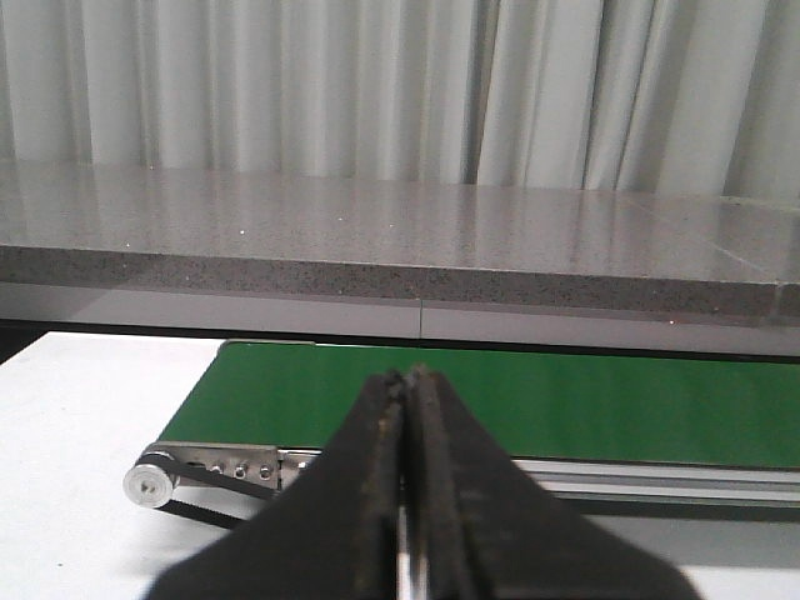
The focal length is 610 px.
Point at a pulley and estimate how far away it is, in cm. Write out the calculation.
Position in the image: (150, 483)
Endpoints: (124, 477), (172, 495)
Span in pixels = sqrt((172 - 124)**2 + (495 - 477)**2) = 51 px
Real span ~ 2.8 cm
Distance from the camera = focal length * real span / span in pixels = 610 * 2.8 / 51 = 33.5 cm
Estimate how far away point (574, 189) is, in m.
1.271
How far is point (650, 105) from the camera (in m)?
1.239
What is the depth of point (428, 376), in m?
0.116
